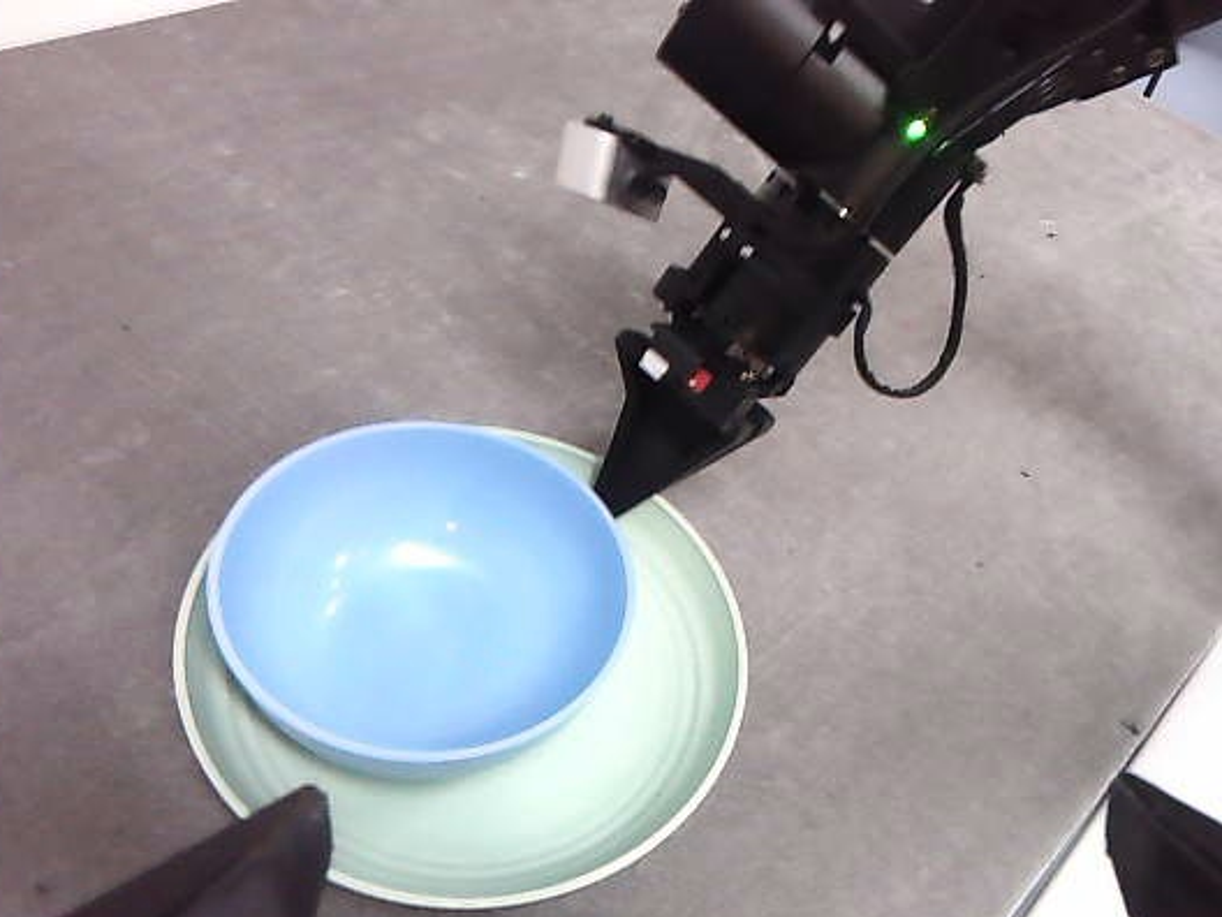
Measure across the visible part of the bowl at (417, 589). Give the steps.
Physical size ≈ 14.6 cm
Opposite edges: (283, 728), (550, 461)
Size in pixels = sqrt((550 - 283)^2 + (728 - 461)^2) = 378 px
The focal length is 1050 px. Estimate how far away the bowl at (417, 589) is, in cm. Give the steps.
Distance from the camera = focal length * physical size / size in pixels = 1050 * 14.6 / 378 = 40.6 cm
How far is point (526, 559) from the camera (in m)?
0.442
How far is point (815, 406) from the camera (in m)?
0.587
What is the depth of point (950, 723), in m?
0.464
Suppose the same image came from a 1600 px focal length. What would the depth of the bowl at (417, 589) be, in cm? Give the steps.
Distance from the camera = focal length * physical size / size in pixels = 1600 * 14.6 / 378 = 61.8 cm
